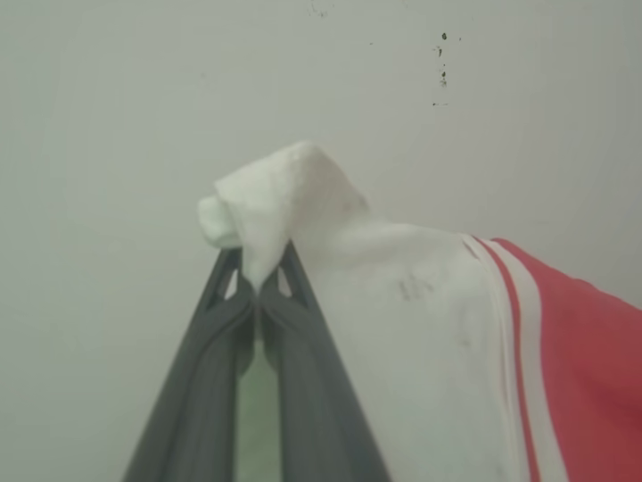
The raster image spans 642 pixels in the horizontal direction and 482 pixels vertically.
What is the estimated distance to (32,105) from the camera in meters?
0.308

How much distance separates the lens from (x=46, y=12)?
0.296 m

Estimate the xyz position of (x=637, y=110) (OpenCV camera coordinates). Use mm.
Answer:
(291, -121, 418)

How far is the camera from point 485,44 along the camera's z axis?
388 millimetres

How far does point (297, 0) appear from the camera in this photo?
0.349 m

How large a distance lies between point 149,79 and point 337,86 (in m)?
0.158

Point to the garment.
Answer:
(412,321)

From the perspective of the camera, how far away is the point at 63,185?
0.330 metres

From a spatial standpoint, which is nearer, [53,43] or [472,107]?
[53,43]

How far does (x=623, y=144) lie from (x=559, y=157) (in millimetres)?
62

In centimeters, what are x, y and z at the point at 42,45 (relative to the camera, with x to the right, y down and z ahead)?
(-21.1, -14.8, 30.0)

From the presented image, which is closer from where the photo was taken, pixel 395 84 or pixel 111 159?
pixel 111 159

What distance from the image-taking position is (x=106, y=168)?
338 millimetres

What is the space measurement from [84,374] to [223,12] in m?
0.324

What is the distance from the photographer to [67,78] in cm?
31.1

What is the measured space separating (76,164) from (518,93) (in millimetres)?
387

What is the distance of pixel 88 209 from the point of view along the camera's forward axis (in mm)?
342
